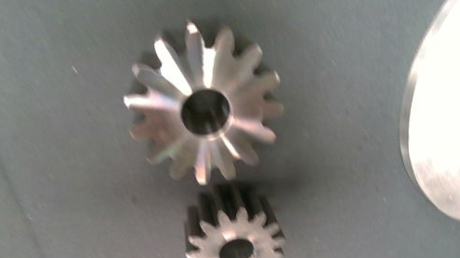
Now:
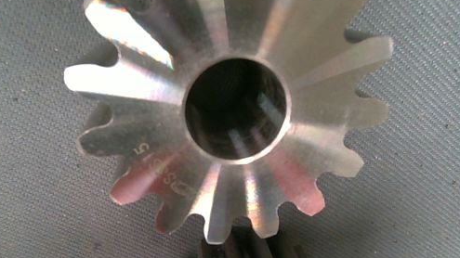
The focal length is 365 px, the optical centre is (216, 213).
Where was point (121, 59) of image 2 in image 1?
[150, 93]
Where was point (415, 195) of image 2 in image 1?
[336, 158]
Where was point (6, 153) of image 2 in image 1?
[82, 144]
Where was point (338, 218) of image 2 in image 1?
[287, 176]
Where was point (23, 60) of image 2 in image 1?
[93, 91]
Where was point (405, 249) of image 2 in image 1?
[337, 196]
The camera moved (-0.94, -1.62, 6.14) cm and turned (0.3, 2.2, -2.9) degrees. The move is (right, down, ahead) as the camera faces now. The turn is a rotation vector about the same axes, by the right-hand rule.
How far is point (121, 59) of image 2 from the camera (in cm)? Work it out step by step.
In image 1: (150, 93)
Lens distortion: small
Without the rotation = (150, 93) rotated by (-0.3, -2.2, 2.9) degrees = (142, 91)
Disparity in y = 91 - 59 = 32 px
Pixels from centre = 91 - 213 = -122 px
Depth = (focal length * move down - pixels from centre * move ahead) / disparity = (365 * (-1.62) - (-122) * 6.14) / 32 = (-591.3 - (-749.08)) / 32 = 157.78 / 32 = 4.9 cm
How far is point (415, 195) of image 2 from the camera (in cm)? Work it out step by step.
In image 1: (336, 158)
Lens distortion: small
Without the rotation = (336, 158) rotated by (-0.3, -2.2, 2.9) degrees = (323, 166)
Disparity in x = 323 - 415 = -92 px
Pixels from centre = 323 - 216 = 107 px
Depth = (focal length * move right - pixels from centre * move ahead) / disparity = (365 * (-0.94) - 107 * 6.14) / (-92) = (-343.1 - 656.98) / (-92) = -1000.08 / (-92) = 10.9 cm
